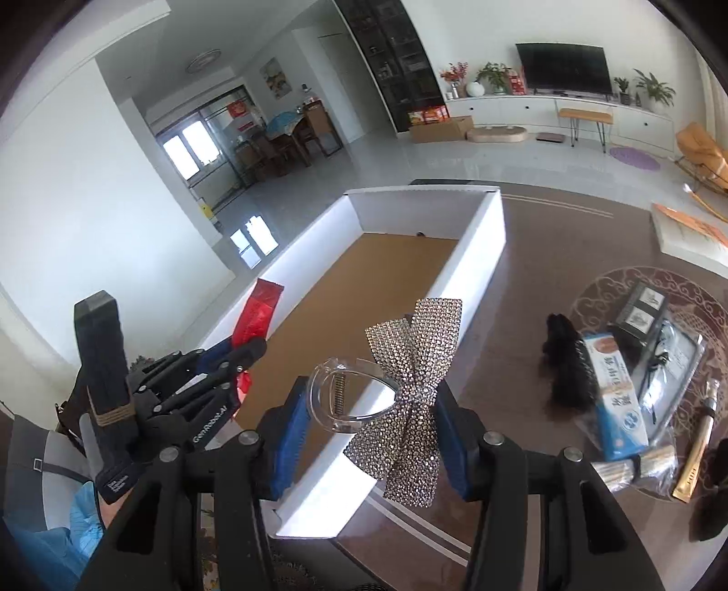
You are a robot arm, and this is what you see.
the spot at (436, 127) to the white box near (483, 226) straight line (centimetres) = 283
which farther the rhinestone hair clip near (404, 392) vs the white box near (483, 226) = white box
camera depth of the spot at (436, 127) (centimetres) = 240
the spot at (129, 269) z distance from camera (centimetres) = 147
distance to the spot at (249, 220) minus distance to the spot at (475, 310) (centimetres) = 278
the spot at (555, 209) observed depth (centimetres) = 42
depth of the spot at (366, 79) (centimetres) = 336
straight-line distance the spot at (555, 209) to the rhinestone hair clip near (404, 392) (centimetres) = 51
